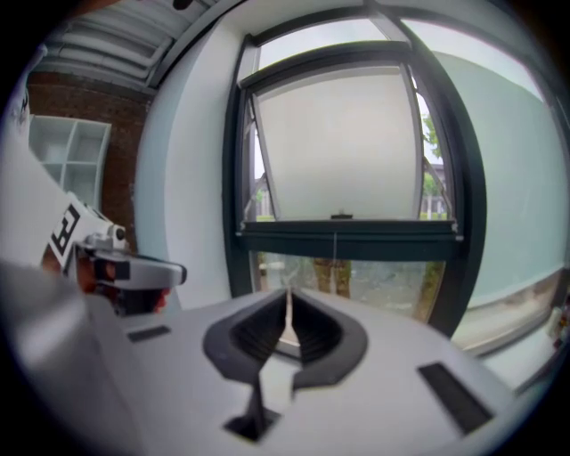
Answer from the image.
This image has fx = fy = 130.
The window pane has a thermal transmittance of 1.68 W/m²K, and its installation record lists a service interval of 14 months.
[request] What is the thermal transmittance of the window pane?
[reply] The thermal transmittance of the window pane is 1.68 W/m²K.
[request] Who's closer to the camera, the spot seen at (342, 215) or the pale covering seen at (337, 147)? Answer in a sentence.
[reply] Of the spot seen at (342, 215) and the pale covering seen at (337, 147), the shallower in depth is the pale covering.
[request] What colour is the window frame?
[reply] Dark grey
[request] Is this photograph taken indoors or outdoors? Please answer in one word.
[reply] Indoors
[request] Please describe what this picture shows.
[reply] A wide-angle view past a gripper's dark fingers shows a large framed window with a tilted pane, part of a white robotic device on the left, and pale shelving against a brick wall.
